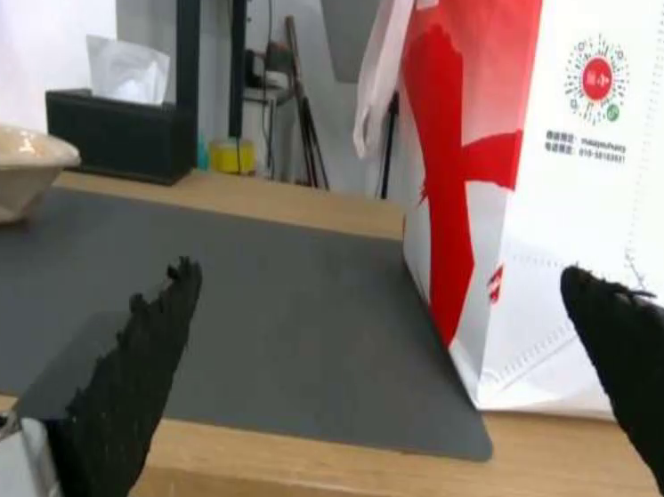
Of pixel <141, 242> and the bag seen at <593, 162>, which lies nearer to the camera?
the bag seen at <593, 162>
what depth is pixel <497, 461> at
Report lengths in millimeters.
approx. 331 mm
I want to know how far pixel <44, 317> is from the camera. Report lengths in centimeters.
approx. 39.5 cm
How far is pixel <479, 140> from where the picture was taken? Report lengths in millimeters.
approx. 333 mm
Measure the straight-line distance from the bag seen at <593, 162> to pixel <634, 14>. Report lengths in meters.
approx. 0.077 m
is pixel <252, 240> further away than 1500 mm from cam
no
